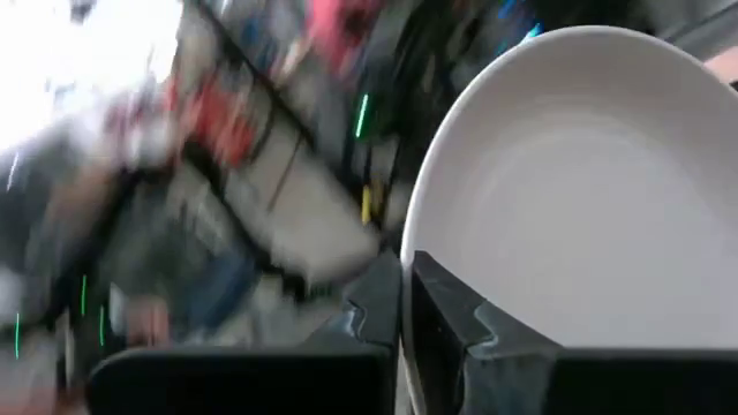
> Need to know how much deeper the spot at 630,221 is than the spot at 514,376.
Approximately 10.0 cm
> In this picture, how far from the camera is the spot at 665,170?
Approximately 15.1 cm
> Estimate the real-world distance between the spot at 554,233 and the spot at 669,216.
Approximately 5.2 cm
> Looking at this photo, what's the depth of the spot at 669,216?
Approximately 14.9 cm
> Range to the spot at 649,113?
Approximately 14.7 cm
